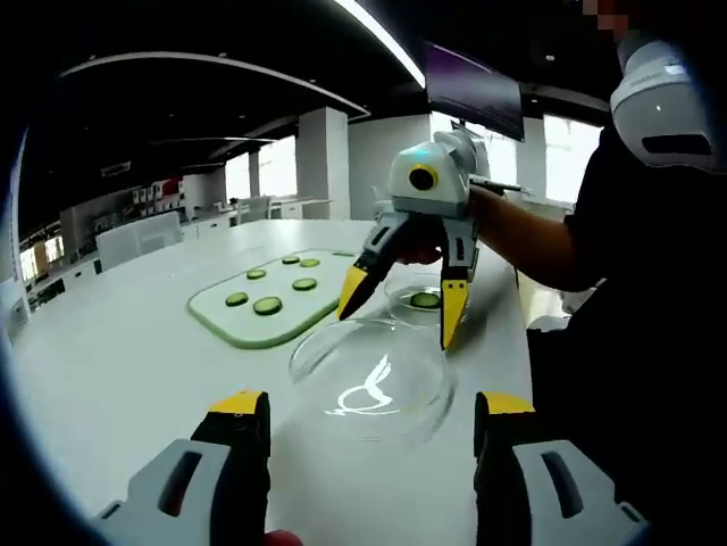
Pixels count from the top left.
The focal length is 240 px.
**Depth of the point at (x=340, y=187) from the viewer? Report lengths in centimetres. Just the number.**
451.4

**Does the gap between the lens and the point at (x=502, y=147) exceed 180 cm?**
yes

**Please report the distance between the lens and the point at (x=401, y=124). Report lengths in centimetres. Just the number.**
433.1

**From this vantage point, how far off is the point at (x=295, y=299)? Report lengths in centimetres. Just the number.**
26.7

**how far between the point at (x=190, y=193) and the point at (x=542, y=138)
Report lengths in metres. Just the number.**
8.162

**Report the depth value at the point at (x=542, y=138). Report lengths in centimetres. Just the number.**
313.7

